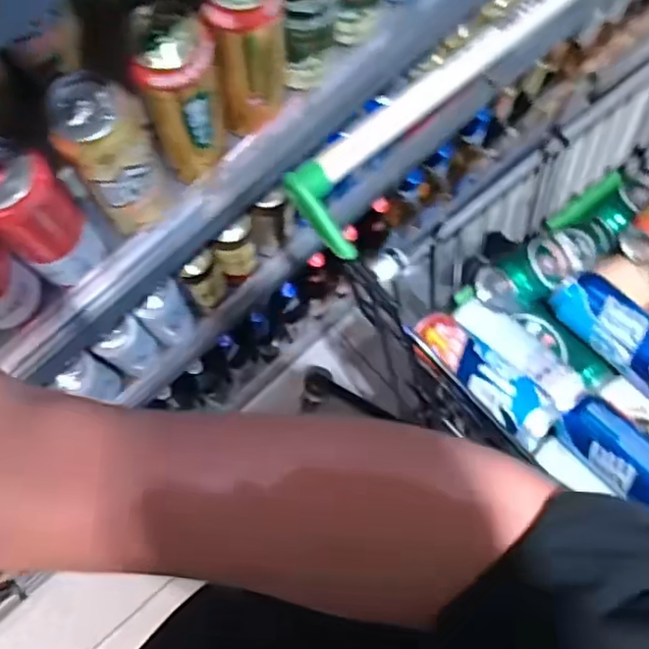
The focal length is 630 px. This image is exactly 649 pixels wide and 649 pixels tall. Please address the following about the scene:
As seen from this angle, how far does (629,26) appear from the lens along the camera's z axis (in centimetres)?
136.0

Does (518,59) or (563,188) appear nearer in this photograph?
(563,188)

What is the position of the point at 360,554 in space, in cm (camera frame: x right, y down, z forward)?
(1.4, 8.9, 23.9)

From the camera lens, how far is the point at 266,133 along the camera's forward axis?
612mm

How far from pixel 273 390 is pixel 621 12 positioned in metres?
1.000

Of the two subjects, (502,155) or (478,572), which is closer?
(478,572)

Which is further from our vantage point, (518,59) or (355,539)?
(518,59)

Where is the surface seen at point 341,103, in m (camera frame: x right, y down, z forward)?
(0.015, -0.218, 0.663)

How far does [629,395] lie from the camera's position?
0.739 m

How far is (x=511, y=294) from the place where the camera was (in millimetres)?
740

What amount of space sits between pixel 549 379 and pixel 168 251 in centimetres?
43.0

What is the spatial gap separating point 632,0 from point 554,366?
0.974 m

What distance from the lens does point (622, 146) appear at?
2.562 ft

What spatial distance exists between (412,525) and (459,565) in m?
0.024

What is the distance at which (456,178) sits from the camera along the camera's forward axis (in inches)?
51.95

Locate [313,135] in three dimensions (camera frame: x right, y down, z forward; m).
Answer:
(-0.013, -0.187, 0.655)

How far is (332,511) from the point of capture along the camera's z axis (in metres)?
0.237

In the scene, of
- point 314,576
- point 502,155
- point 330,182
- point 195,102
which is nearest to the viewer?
point 314,576

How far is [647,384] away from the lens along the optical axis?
2.339ft

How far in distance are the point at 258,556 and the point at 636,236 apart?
694 millimetres

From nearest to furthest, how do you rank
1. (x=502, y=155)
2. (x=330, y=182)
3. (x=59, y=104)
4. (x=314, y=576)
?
(x=314, y=576)
(x=59, y=104)
(x=330, y=182)
(x=502, y=155)

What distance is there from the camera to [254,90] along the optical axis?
578mm

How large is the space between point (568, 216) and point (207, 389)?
0.702 m
